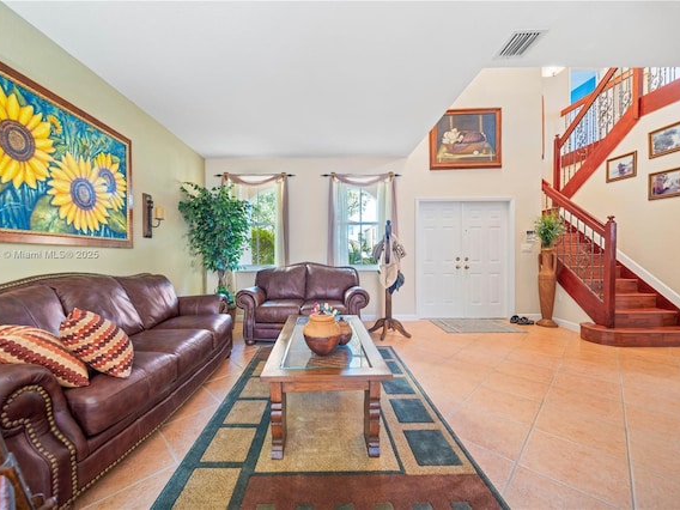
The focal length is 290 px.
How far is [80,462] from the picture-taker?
1233mm

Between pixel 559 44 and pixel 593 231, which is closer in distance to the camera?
pixel 559 44

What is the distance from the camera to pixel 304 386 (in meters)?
1.56

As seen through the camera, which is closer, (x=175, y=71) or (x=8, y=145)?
(x=8, y=145)

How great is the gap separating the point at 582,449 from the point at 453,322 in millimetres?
2976

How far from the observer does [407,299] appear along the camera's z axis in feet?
15.9

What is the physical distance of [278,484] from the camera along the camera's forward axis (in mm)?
1402

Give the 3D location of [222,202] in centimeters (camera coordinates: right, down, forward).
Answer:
(-164, -72, 392)

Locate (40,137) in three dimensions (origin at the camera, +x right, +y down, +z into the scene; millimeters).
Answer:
(-2099, -823, 1924)

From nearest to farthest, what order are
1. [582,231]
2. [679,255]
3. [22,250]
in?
[22,250] < [679,255] < [582,231]

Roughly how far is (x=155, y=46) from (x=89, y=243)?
1661 millimetres

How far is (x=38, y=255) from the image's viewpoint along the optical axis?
196 cm

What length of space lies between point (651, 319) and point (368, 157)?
14.2 ft

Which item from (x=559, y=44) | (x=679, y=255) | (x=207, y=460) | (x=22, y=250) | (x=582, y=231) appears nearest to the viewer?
(x=207, y=460)

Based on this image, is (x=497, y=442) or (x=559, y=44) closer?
(x=497, y=442)

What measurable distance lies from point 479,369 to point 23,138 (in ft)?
13.3

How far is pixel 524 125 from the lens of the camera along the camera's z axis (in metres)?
4.93

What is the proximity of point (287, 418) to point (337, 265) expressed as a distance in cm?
299

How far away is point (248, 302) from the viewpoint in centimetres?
358

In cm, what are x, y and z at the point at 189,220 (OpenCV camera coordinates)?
(-218, -49, 408)

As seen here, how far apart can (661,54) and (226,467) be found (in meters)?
4.47

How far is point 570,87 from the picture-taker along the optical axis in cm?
681

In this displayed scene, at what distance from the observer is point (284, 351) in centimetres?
194
